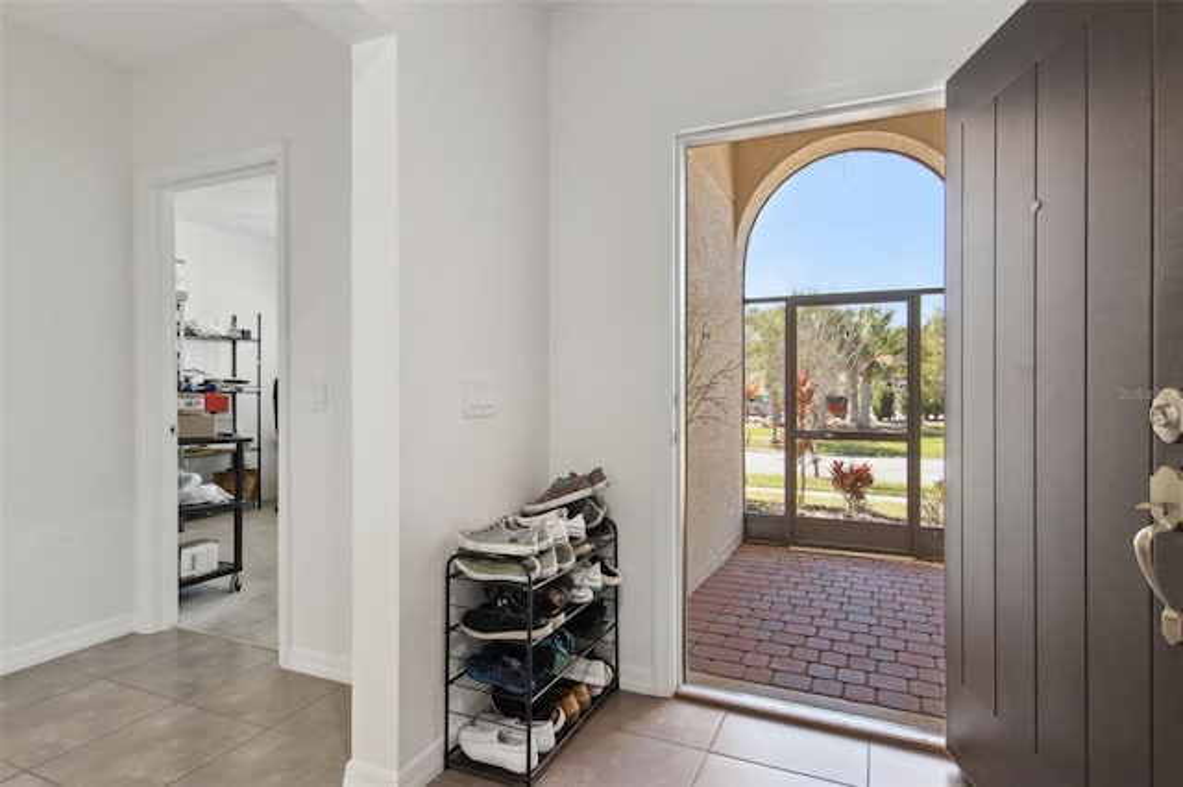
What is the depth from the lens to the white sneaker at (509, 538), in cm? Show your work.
Edges: (457, 535), (550, 541)
Actual size across the view ~ 27.1 cm
Size in pixels = sqrt((550 - 457)**2 + (541 - 535)**2) = 93 px
Focal length ~ 630 px
Distance from the camera = focal length * actual size / size in pixels = 630 * 27.1 / 93 = 183.6 cm
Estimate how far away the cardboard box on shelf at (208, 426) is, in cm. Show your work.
Edges: (177, 424), (231, 424)
Actual size across the view ~ 30.9 cm
Size in pixels = 231 - 177 = 54 px
Distance from the camera = focal length * actual size / size in pixels = 630 * 30.9 / 54 = 360.5 cm
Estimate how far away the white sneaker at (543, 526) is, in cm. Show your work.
Edges: (516, 523), (567, 515)
Actual size across the view ~ 16.2 cm
Size in pixels = sqrt((567 - 516)**2 + (523 - 515)**2) = 52 px
Distance from the camera = focal length * actual size / size in pixels = 630 * 16.2 / 52 = 196.3 cm
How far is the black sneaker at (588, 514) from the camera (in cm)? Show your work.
Edges: (567, 508), (607, 508)
Actual size across the view ~ 14.5 cm
Size in pixels = 607 - 567 = 40 px
Distance from the camera = focal length * actual size / size in pixels = 630 * 14.5 / 40 = 228.4 cm
